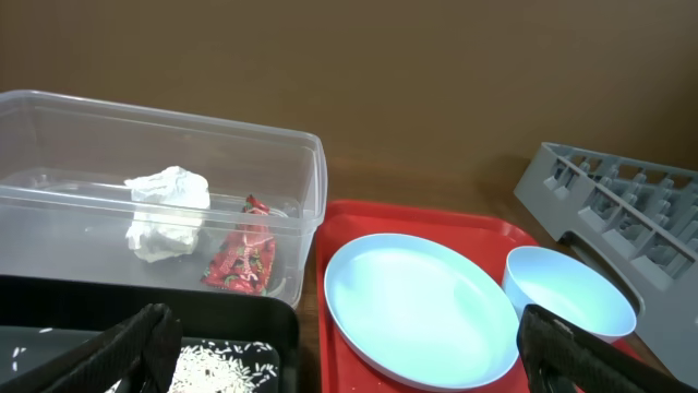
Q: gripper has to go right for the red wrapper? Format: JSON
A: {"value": false}
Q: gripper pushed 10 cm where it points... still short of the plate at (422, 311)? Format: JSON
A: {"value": true}
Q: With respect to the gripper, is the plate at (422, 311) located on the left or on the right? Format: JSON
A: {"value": "right"}
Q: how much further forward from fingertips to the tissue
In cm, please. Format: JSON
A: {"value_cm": 20.1}
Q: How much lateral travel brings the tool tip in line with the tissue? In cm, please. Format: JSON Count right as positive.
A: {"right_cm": -17.2}
